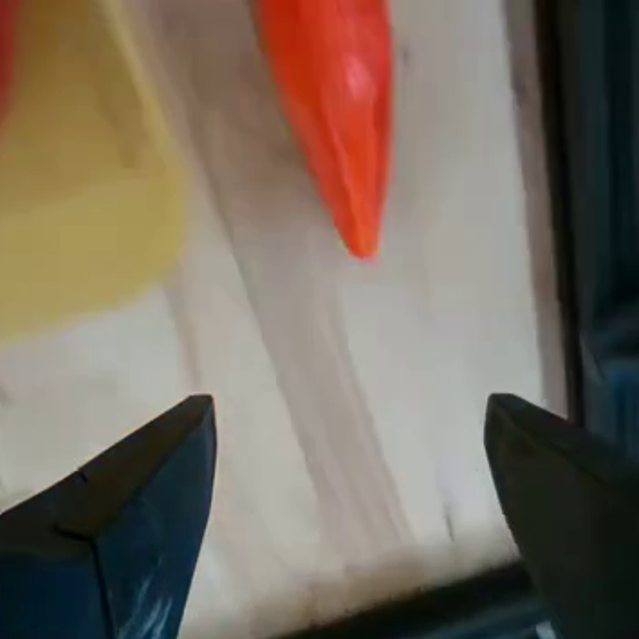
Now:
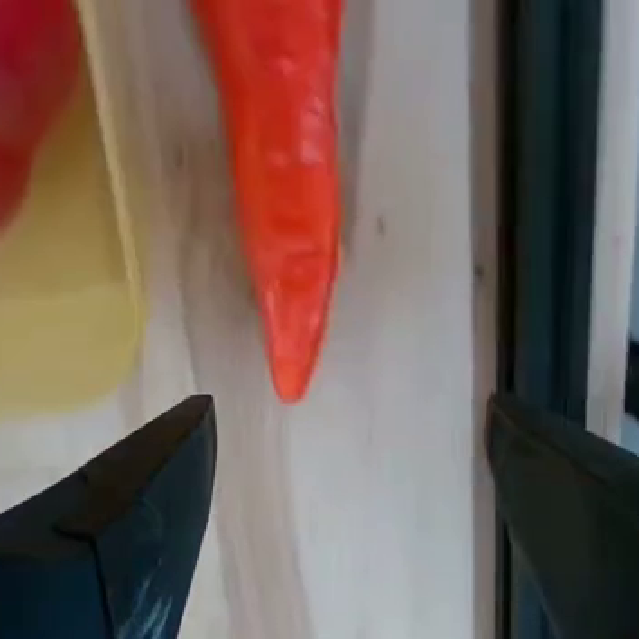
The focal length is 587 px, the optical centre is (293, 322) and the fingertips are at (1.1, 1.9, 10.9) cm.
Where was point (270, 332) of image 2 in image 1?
[333, 189]
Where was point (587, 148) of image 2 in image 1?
out of view
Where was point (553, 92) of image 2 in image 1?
out of view
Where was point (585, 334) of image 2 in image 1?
out of view
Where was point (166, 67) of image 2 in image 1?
out of view
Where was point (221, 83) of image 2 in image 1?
out of view
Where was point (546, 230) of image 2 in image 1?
[595, 24]
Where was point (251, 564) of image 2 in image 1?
[324, 426]
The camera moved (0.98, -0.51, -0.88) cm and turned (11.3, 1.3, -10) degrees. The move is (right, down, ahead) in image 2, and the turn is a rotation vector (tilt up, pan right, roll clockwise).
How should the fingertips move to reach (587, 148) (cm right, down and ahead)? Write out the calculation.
In image 1: out of view, so can't triangulate
Depth by eye ≈ 16.0 cm
Right of the camera = (x − centre x) × depth / focal length = (587 − 293) × 16.0 / 587 = 8.0 cm
Down from the camera = (y − centre y) × depth / focal length = (148 − 322) × 16.0 / 587 = -4.7 cm
From the fingertips = (right, down, depth) − fingertips = (8.0, -4.7, 16.0) − (1.1, 1.9, 10.9) = (6.9, -6.6, 5.1) cm
Between the fingers? no
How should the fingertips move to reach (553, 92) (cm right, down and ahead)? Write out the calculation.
In image 1: out of view, so can't triangulate
Depth by eye ≈ 15.8 cm
Right of the camera = (x − centre x) × depth / focal length = (553 − 293) × 15.8 / 587 = 7.0 cm
Down from the camera = (y − centre y) × depth / focal length = (92 − 322) × 15.8 / 587 = -6.2 cm
From the fingertips = (right, down, depth) − fingertips = (7.0, -6.2, 15.8) − (1.1, 1.9, 10.9) = (5.9, -8.1, 4.9) cm
Between the fingers? no
